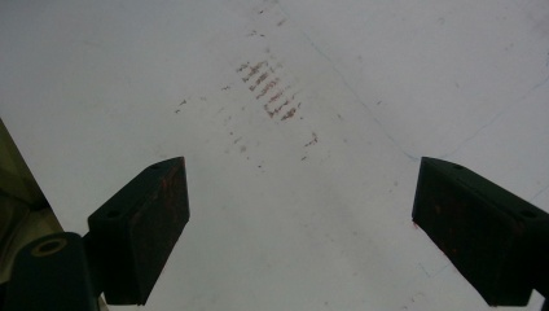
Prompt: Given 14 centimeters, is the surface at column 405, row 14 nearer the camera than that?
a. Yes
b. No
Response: b

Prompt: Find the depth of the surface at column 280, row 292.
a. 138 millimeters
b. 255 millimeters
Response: b

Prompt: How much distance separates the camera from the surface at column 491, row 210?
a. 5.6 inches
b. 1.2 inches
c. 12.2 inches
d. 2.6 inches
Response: d

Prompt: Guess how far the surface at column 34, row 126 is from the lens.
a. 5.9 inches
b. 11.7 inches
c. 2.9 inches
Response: b

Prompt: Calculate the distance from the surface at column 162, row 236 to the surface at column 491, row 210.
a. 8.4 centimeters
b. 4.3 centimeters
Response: a

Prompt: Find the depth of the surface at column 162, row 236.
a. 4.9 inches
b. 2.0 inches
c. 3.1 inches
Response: c

